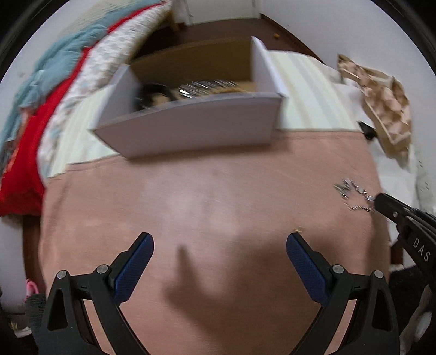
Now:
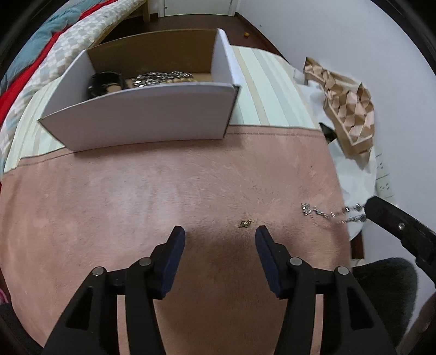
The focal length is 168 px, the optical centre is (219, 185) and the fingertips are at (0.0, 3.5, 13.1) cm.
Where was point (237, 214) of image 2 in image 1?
[287, 215]
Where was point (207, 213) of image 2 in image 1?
[259, 214]
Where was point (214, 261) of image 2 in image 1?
[265, 260]
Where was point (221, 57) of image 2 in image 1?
[260, 66]
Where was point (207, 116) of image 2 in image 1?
[257, 123]
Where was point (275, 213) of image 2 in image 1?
[323, 214]
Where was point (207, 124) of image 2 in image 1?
[256, 130]
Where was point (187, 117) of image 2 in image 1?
[239, 124]
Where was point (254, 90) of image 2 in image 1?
[295, 95]
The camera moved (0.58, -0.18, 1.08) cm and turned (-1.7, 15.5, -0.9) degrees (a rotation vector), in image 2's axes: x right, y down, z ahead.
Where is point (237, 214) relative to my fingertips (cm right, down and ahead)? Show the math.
In image 1: (287, 215)
Lens distortion: small
Corrected for the turn = (287, 215) rotated by (1.7, -15.5, 0.9) degrees = (238, 209)
Shift in y = 209 - 214 = -5 px, too small to triangulate
Depth by eye ≈ 14.3 cm
Right of the camera = (x - centre x) · depth / focal length = (237 - 219) · 14.3 / 168 = 1.5 cm
Down from the camera = (y - centre y) · depth / focal length = (214 - 185) · 14.3 / 168 = 2.5 cm
From the fingertips = (right, down, depth) - fingertips = (1.5, 2.5, 14.3) - (0.0, 3.5, 13.1) = (1.5, -1.0, 1.2) cm
Between the fingers? maybe
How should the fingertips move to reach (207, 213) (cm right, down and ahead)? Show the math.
In image 1: (259, 214)
Lens distortion: small
Corrected for the turn = (259, 214) rotated by (1.7, -15.5, 0.9) degrees = (212, 208)
Shift in x = 212 - 207 = 5 px, too small to triangulate
Depth by eye ≈ 14.0 cm
Right of the camera = (x - centre x) · depth / focal length = (207 - 219) · 14.0 / 168 = -1.0 cm
Down from the camera = (y - centre y) · depth / focal length = (213 - 185) · 14.0 / 168 = 2.3 cm
From the fingertips = (right, down, depth) - fingertips = (-1.0, 2.3, 14.0) - (0.0, 3.5, 13.1) = (-1.0, -1.2, 0.9) cm
Between the fingers? maybe
